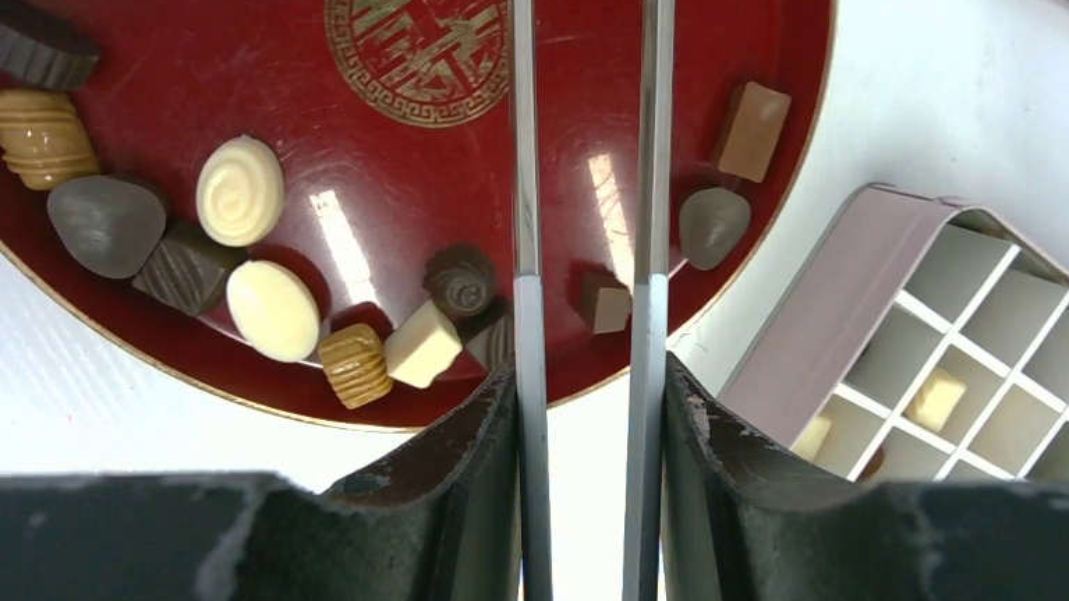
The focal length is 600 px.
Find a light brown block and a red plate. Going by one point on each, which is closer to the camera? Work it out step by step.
Light brown block: pixel (749, 137), depth ~ 24.1 cm
Red plate: pixel (326, 52), depth ~ 21.1 cm
Depths: 21.1 < 24.1
Answer: red plate
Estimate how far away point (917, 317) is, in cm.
24.9
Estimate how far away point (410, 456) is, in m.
0.08
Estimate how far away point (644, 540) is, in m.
0.11
